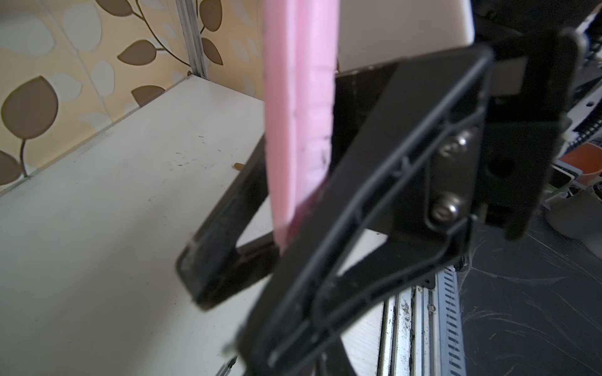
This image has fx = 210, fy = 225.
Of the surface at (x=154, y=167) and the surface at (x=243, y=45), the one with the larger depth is the surface at (x=243, y=45).
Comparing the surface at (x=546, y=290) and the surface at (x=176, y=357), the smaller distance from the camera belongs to the surface at (x=176, y=357).
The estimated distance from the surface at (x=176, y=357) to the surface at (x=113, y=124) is 548 mm.
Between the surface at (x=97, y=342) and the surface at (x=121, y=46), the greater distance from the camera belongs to the surface at (x=121, y=46).
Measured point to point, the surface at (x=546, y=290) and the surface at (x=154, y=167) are 852 mm apart.
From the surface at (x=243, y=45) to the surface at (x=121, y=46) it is 305 mm.
